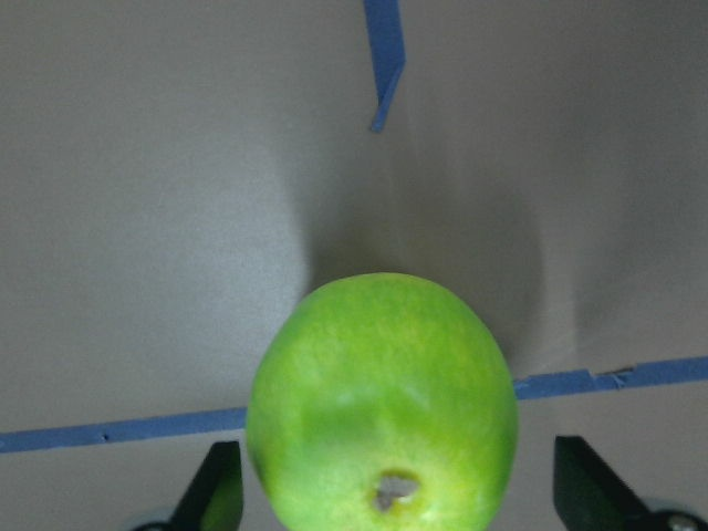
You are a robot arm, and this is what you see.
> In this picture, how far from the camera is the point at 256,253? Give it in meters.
0.177 meters
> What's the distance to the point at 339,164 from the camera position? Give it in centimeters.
16.4 centimeters
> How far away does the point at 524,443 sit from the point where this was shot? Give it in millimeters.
194 millimeters
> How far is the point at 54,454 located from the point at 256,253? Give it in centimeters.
13.1 centimeters
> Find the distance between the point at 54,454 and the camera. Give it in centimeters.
21.6 centimeters
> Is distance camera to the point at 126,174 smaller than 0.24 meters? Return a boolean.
true
